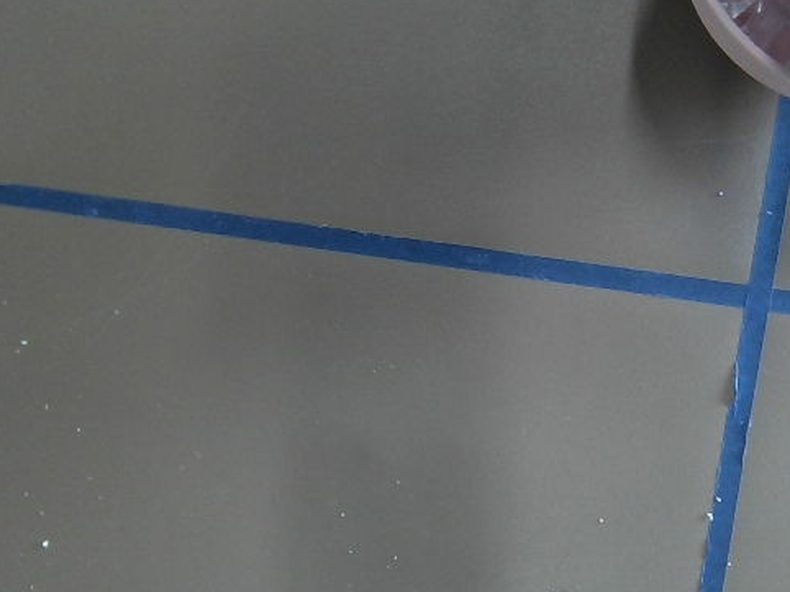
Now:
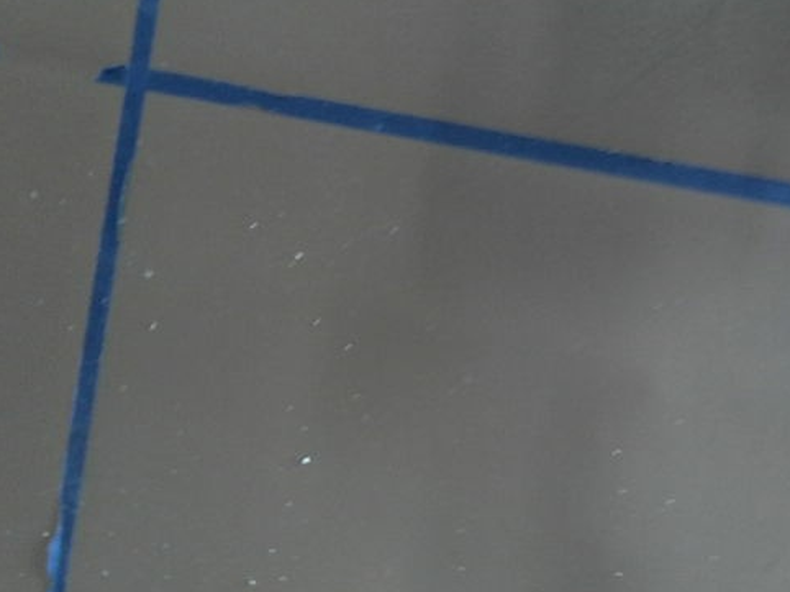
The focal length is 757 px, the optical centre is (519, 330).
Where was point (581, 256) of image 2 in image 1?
[297, 328]
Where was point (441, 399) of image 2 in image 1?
[172, 472]
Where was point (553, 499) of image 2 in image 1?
[286, 561]
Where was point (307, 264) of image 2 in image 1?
[32, 348]
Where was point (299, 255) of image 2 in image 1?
[26, 341]
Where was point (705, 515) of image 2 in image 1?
[429, 566]
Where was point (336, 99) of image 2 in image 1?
[50, 185]
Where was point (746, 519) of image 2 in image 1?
[467, 567]
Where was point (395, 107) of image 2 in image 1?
[109, 191]
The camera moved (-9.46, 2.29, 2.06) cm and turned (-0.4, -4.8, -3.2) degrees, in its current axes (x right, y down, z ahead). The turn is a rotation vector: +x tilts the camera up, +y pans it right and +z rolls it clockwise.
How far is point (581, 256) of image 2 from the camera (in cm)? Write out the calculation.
Same point in image 1: (297, 328)
Lens distortion: small
Corrected for the turn = (297, 328) rotated by (0.4, 4.8, 3.2) degrees = (365, 312)
Shift in x = 365 - 581 = -216 px
Pixels from centre = 365 - 519 = -154 px
Depth = (focal length · move right - pixels from centre · move ahead) / shift = (757 · (-9.46) - (-154) · 2.06) / (-216) = (-7161.22 - (-317.24)) / (-216) = -6843.98 / (-216) = 31.7 cm
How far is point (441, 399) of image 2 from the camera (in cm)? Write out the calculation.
Same point in image 1: (172, 472)
Lens distortion: small
Corrected for the turn = (172, 472) rotated by (0.4, 4.8, 3.2) degrees = (240, 445)
Shift in x = 240 - 441 = -201 px
Pixels from centre = 240 - 519 = -279 px
Depth = (focal length · move right - pixels from centre · move ahead) / shift = (757 · (-9.46) - (-279) · 2.06) / (-201) = (-7161.22 - (-574.74)) / (-201) = -6586.48 / (-201) = 32.8 cm
